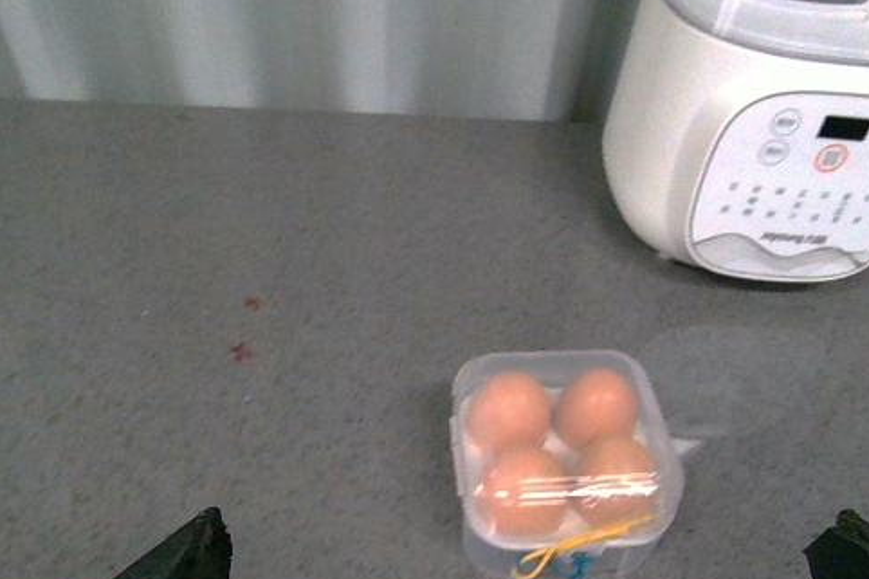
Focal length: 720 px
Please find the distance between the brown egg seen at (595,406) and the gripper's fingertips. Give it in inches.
The fingertips are 10.1 inches from the brown egg seen at (595,406).
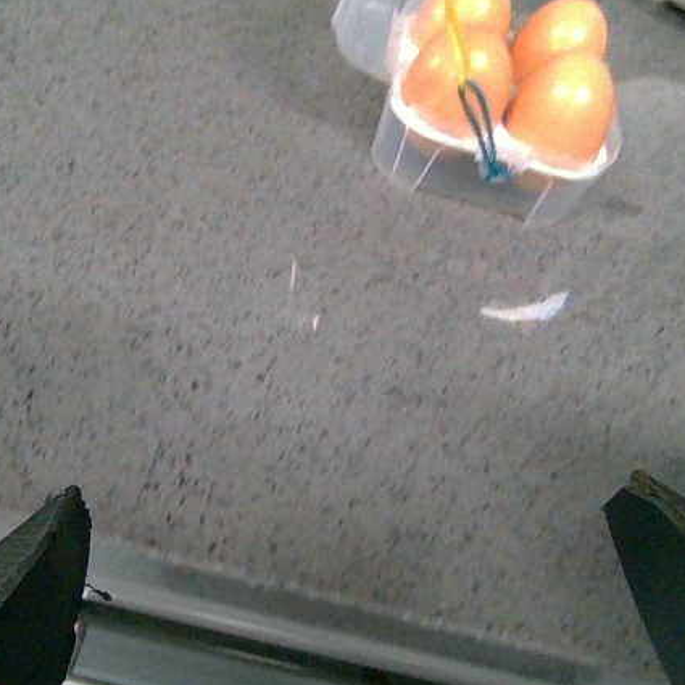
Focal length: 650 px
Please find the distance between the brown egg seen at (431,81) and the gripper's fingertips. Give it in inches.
The fingertips are 8.4 inches from the brown egg seen at (431,81).
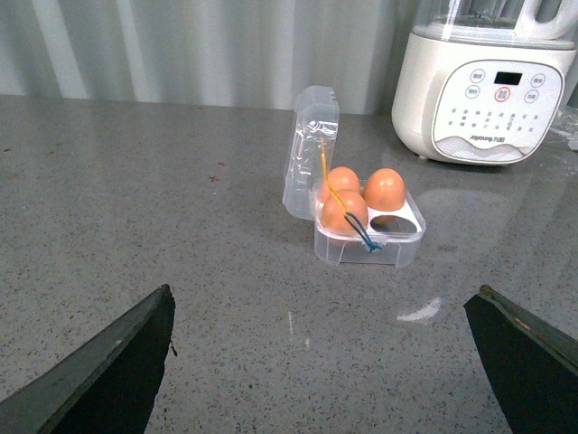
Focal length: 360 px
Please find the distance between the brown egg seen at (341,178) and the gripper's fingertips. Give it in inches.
The fingertips are 10.1 inches from the brown egg seen at (341,178).
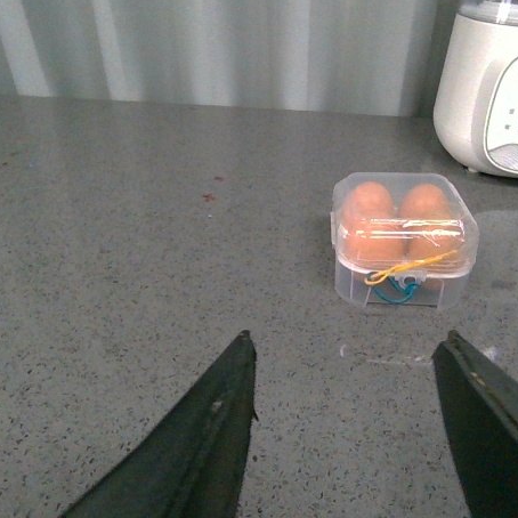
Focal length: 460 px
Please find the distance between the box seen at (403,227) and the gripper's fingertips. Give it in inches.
The fingertips are 8.9 inches from the box.
